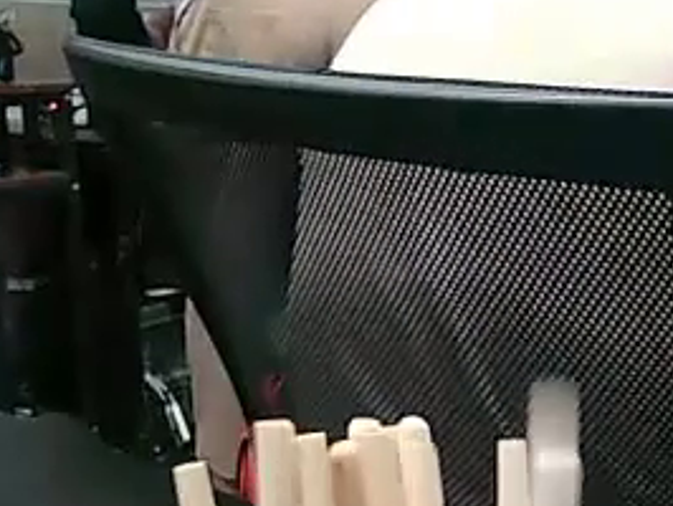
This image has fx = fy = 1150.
Which of point (332, 294) and point (487, 122) is at the front, depth-wise? Tell me briefly.
Point (487, 122), by the look of it.
Can you measure point (487, 122) to point (492, 140)? Tell me briefly.
Around 0.8 cm.
What's the straight distance from point (180, 135) over to point (618, 464)? Answer in a sentence.
It comes to 31.1 cm.
What's the depth of point (631, 342) in this frame? Tell me briefly.
Roughly 52.2 cm from the viewpoint.
farther from camera: point (618, 464) or point (180, 135)? Answer in a sentence.
My answer is point (180, 135).
How much distance separates the camera from point (148, 487)? Tell me briefly.
Depth: 56.8 cm.
What distance is there between point (332, 294) and point (148, 487)? Tell me briefly.
Just about 14.0 cm.
Camera-to-point (492, 140) range? Answer in a sentence.
It's roughly 53.6 cm from the lens.
